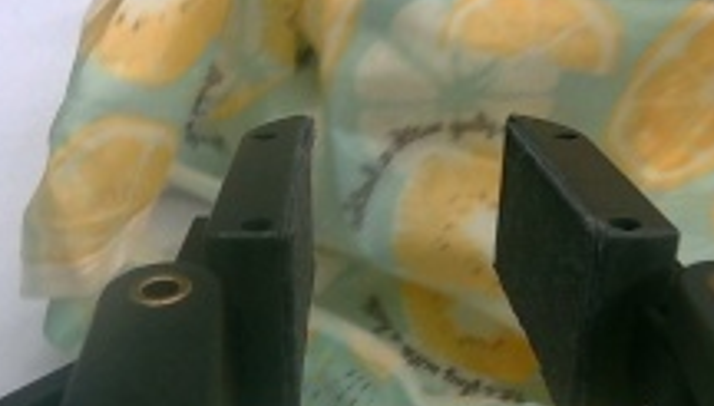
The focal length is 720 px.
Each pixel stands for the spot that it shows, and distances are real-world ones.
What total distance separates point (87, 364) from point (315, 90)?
0.456 ft

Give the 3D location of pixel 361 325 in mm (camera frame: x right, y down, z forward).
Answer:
(1, 30, 177)

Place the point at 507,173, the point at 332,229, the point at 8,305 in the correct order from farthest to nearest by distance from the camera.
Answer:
the point at 8,305
the point at 332,229
the point at 507,173

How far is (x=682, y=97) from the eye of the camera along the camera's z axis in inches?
5.74

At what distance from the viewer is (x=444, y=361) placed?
6.81 inches

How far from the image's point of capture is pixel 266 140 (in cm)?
11.3

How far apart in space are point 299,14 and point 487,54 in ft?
0.212

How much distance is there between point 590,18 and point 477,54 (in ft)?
0.074

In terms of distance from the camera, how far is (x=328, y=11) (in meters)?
0.162

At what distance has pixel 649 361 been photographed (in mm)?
82

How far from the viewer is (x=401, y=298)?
7.11 inches

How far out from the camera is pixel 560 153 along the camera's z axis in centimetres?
10.1

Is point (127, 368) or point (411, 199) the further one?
point (411, 199)

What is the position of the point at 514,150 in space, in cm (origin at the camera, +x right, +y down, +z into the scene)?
(2.4, -0.8, 11.1)

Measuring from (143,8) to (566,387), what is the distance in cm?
11.4

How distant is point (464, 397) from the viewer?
0.548 feet

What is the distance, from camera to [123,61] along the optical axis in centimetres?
14.9

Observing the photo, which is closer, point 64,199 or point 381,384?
point 64,199

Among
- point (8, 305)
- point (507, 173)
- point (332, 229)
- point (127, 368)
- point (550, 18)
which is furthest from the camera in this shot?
point (8, 305)

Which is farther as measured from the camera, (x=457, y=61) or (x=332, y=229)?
(x=332, y=229)

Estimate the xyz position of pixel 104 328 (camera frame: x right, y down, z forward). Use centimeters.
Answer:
(-2.5, 1.2, 7.1)
